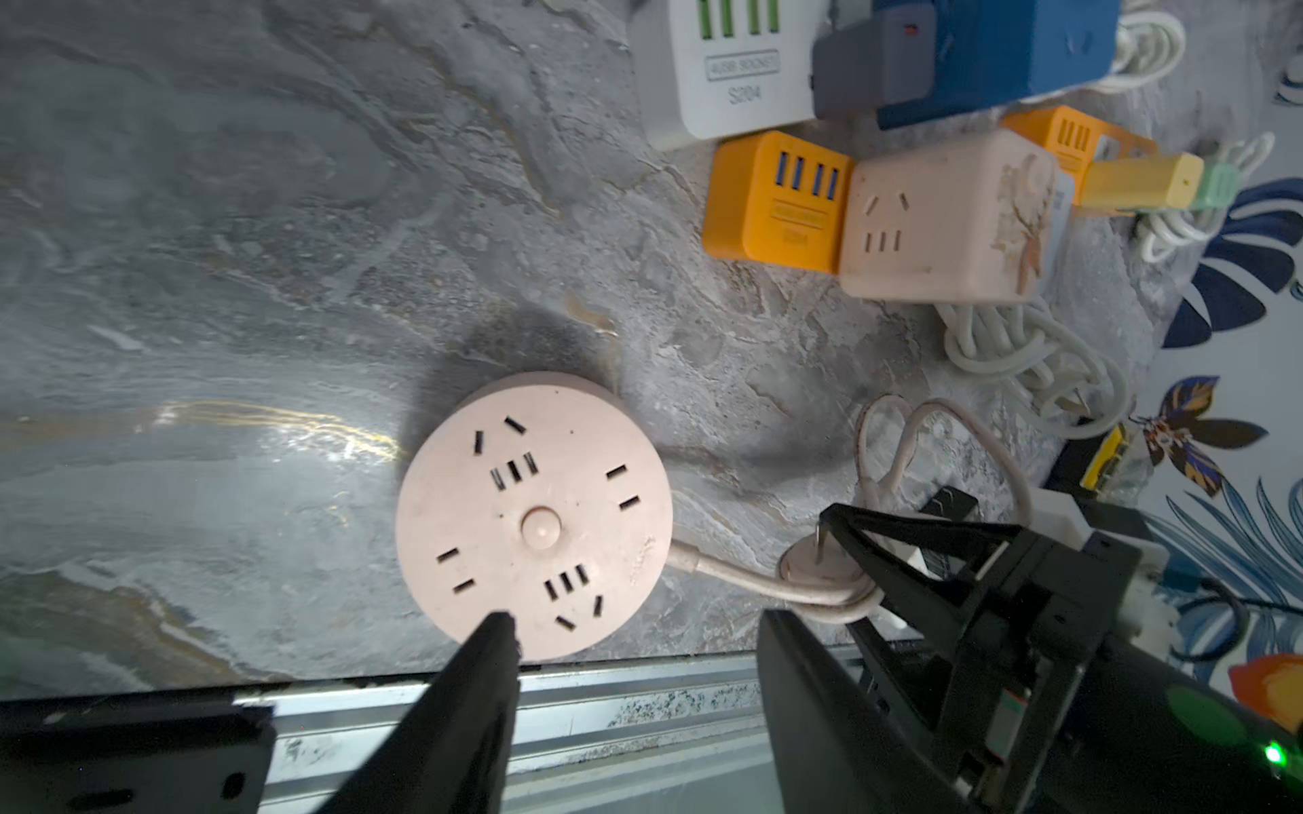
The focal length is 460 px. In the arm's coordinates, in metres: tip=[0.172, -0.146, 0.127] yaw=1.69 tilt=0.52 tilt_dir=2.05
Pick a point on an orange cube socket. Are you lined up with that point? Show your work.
Orange cube socket: at (776, 196)
Going straight down, the gripper lands at: (537, 476)
Error right in the image ≈ 0.111 m
Error up in the image ≈ 0.091 m
Image right, in the arm's axes = (cos(yaw), sin(yaw)) = (cos(1.69), sin(1.69)) = (-0.119, 0.993)
Image up, in the arm's axes = (-sin(yaw), cos(yaw)) = (-0.993, -0.119)
Move = error right · image right + error up · image up = 0.111 · (-0.119, 0.993) + 0.091 · (-0.993, -0.119) = (-0.104, 0.099) m
Goal = tip + move = (0.172, -0.146) + (-0.104, 0.099) = (0.068, -0.047) m
Length of the move = √((-0.104)² + 0.099²) = 0.144 m
Lined up (within 0.02 m)? 0.144 ≥ 0.02, so no
